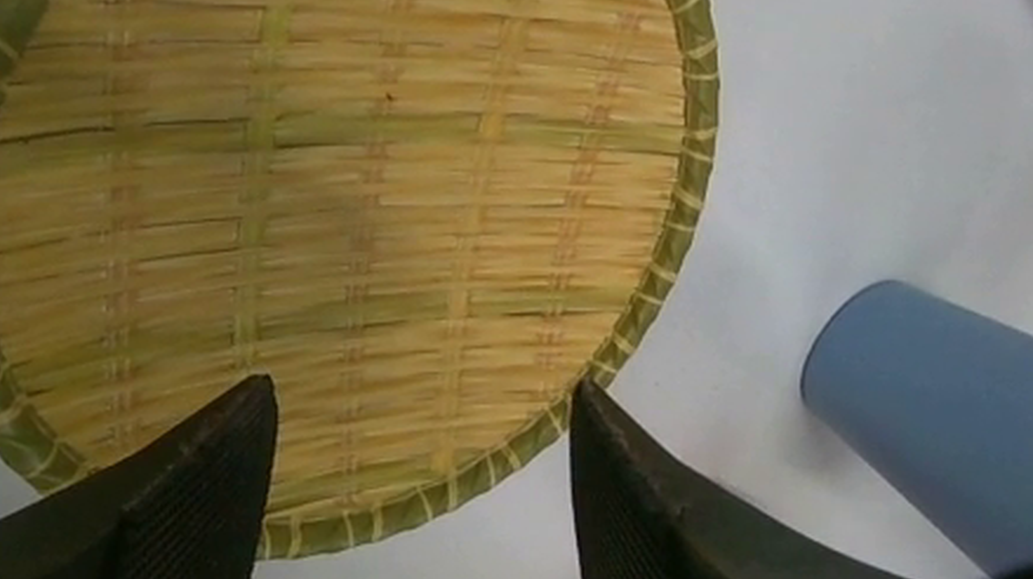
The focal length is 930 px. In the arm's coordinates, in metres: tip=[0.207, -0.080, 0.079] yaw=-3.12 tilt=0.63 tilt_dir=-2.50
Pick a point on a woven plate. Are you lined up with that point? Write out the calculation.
Woven plate: at (323, 137)
Going straight down, the gripper lands at: (273, 233)
Error right in the image ≈ 0.012 m
Error up in the image ≈ 0.020 m
Image right, in the arm's axes = (cos(yaw), sin(yaw)) = (cos(-3.12), sin(-3.12)) = (-1.000, -0.022)
Image up, in the arm's axes = (-sin(yaw), cos(yaw)) = (0.022, -1.000)
Move = error right × image right + error up × image up = 0.012 × (-1.000, -0.022) + 0.020 × (0.022, -1.000) = (-0.012, -0.020) m
New position = tip + move = (0.207, -0.080) + (-0.012, -0.020) = (0.195, -0.100) m
Length of the move = √((-0.012)² + (-0.020)²) = 0.023 m
Lined up (within 0.02 m)? 0.023 ≥ 0.02, so no
